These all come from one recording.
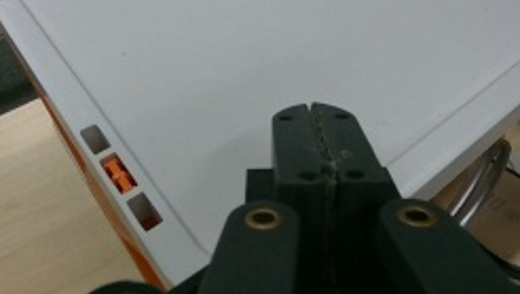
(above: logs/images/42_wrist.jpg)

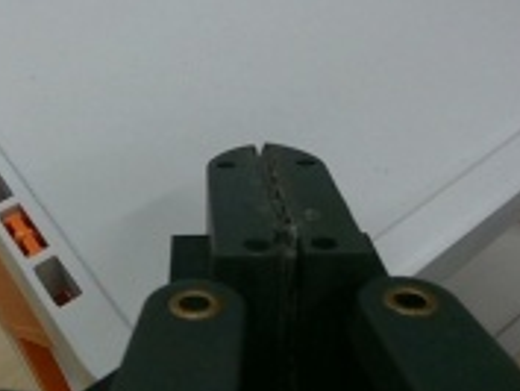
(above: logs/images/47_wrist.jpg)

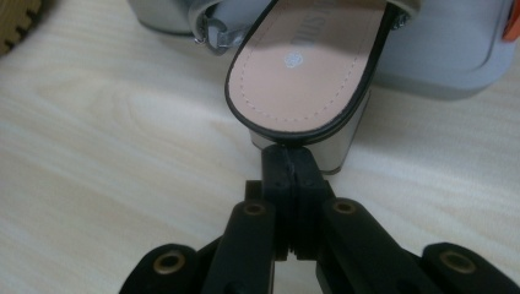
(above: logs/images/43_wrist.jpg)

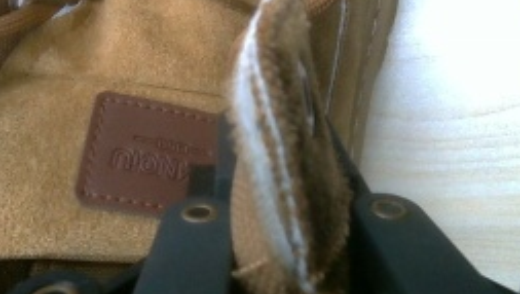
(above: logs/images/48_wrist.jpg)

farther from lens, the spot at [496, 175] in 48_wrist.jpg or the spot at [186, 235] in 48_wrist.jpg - the spot at [496, 175] in 48_wrist.jpg
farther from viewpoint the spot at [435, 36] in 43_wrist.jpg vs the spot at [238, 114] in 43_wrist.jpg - the spot at [435, 36] in 43_wrist.jpg
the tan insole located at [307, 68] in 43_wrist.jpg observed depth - 93 mm
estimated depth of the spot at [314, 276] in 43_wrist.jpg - 139 mm
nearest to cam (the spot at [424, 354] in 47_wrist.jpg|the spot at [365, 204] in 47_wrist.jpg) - the spot at [424, 354] in 47_wrist.jpg
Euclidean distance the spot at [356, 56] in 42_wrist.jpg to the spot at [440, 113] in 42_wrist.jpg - 31 mm
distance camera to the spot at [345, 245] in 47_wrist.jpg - 78 mm
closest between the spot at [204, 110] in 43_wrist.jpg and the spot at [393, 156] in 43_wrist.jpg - the spot at [393, 156] in 43_wrist.jpg
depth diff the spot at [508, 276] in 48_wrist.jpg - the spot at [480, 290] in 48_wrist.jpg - 113 mm
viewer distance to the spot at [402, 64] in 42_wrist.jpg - 123 mm
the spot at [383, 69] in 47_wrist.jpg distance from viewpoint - 146 mm
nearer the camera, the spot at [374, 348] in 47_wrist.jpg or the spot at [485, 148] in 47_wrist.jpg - the spot at [374, 348] in 47_wrist.jpg
